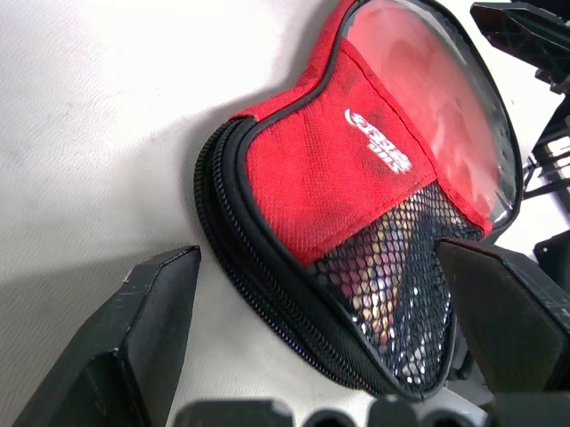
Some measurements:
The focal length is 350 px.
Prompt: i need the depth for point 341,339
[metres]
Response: 0.104

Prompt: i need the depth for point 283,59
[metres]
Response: 0.158

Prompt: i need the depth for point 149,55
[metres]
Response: 0.118

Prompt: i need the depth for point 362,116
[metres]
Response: 0.149

